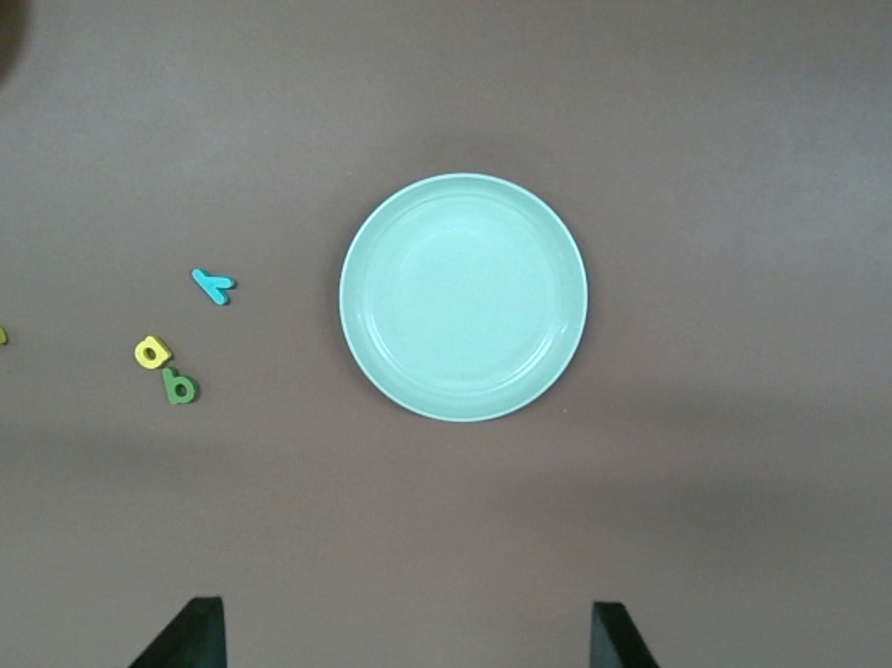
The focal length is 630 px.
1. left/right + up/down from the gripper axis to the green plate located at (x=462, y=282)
right by 2.1 centimeters / up by 10.6 centimeters
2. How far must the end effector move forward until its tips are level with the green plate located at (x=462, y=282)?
36.6 centimeters
